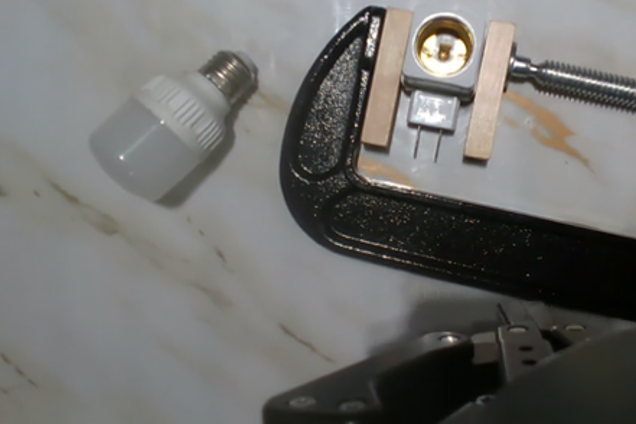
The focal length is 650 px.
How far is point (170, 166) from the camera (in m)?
0.335
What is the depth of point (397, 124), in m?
0.372
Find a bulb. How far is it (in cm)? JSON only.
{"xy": [159, 136], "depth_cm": 32.9}
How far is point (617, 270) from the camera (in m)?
0.359
